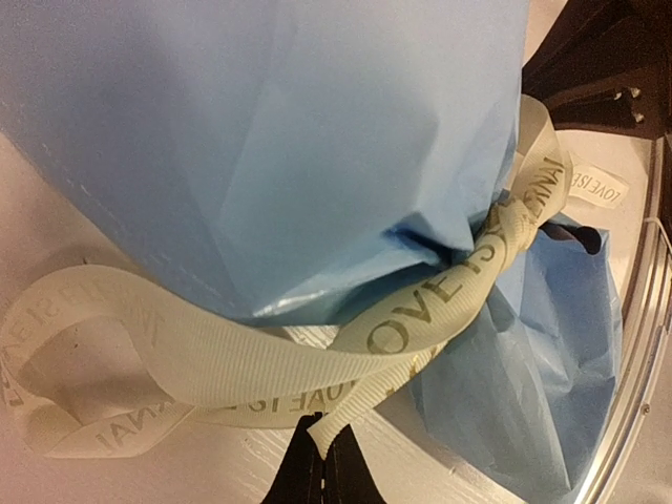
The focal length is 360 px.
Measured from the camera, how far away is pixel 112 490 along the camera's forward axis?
100 millimetres

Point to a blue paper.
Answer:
(264,138)

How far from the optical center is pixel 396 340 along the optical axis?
7.5 centimetres

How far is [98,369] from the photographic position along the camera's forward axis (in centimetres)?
10.7

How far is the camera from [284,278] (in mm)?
74

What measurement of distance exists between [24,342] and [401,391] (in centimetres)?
15.6

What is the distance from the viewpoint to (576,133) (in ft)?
0.74

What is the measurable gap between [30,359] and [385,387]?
0.415 feet

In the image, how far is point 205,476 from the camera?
0.11 metres

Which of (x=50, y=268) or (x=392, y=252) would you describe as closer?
(x=392, y=252)

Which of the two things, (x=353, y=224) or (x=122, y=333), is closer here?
(x=353, y=224)

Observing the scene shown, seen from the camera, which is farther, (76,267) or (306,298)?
(76,267)

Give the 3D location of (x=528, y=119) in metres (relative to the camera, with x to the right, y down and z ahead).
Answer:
(0.075, -0.047, 0.114)

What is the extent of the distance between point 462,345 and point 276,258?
0.201 ft

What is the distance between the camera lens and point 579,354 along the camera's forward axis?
0.412 feet

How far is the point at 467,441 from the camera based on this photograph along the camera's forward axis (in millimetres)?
105

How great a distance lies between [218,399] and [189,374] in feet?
0.04

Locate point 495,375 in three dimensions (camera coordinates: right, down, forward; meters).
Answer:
(0.049, 0.038, 0.093)
